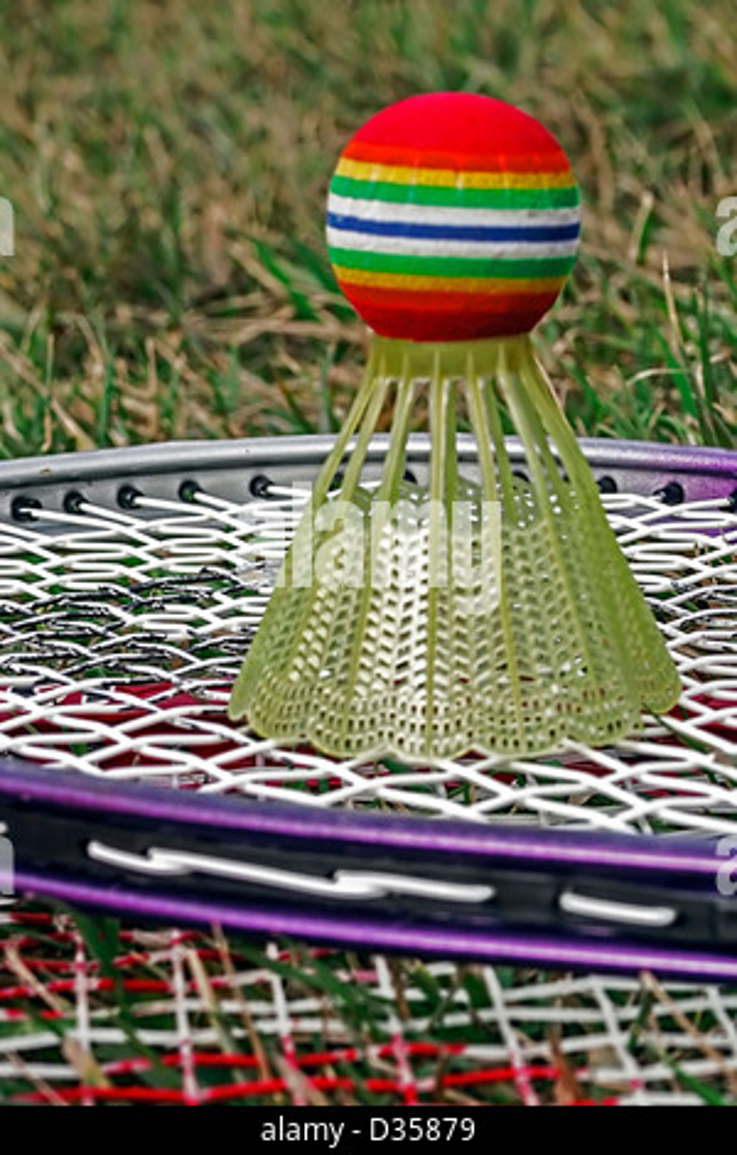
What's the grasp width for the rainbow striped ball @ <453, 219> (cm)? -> Approx. 3.6 centimeters.
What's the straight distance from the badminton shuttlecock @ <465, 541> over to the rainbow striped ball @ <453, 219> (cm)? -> Approx. 5.5 centimeters.
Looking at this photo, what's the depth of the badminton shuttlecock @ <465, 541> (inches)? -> Approx. 18.1 inches.
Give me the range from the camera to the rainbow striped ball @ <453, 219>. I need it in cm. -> Approx. 42.9 centimeters.
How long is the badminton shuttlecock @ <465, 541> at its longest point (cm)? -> Approx. 9.7 centimeters.
